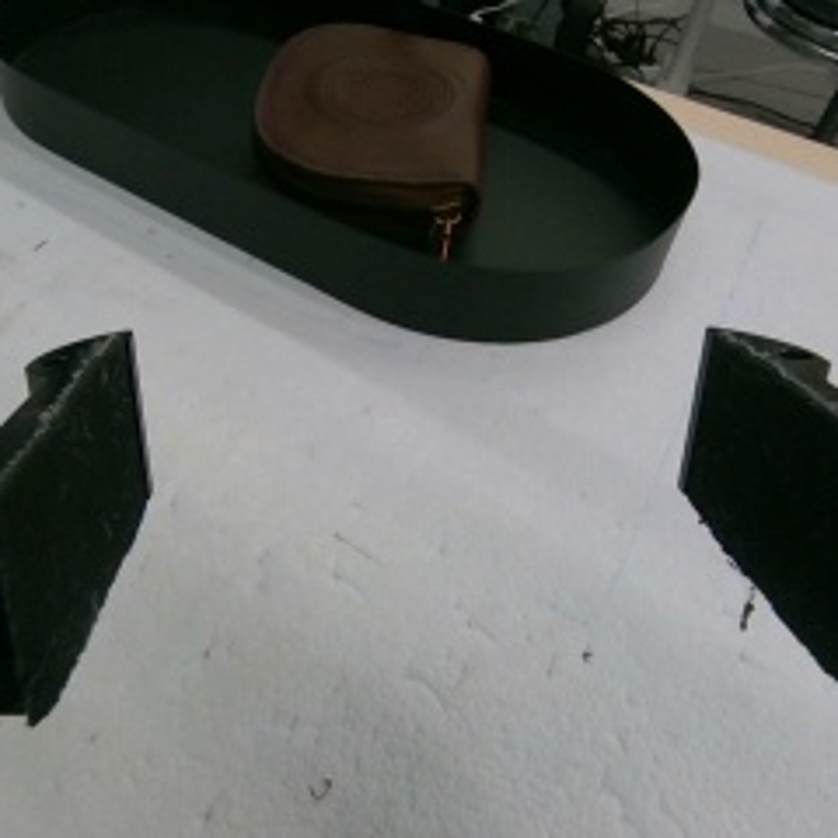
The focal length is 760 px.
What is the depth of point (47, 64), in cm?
33.4
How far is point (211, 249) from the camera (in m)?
0.261
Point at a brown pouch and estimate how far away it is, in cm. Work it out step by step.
Pixel: (375, 96)
Edges: (255, 109), (484, 157)
Apparent size = √((484 − 255)² + (157 − 109)²) = 234 px
Physical size ≈ 8.2 cm
Depth = focal length × physical size / apparent size = 760 × 8.2 / 234 = 26.6 cm
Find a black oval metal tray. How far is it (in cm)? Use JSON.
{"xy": [127, 78], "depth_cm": 33.2}
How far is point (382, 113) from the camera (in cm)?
27.0
